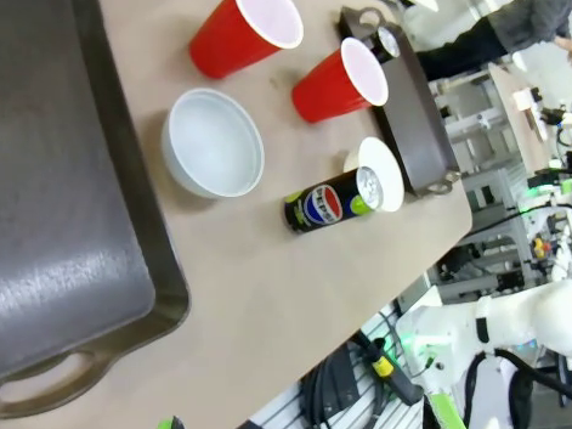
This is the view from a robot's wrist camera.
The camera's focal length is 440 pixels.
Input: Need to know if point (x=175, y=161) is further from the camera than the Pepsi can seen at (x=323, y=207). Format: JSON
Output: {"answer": false}
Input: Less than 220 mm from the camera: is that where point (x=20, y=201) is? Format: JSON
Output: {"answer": false}
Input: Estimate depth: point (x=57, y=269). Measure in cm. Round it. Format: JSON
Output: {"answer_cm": 32}
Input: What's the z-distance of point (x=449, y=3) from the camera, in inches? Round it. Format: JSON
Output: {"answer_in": 145}
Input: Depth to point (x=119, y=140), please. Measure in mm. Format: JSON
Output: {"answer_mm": 377}
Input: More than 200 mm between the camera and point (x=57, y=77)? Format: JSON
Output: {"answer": true}
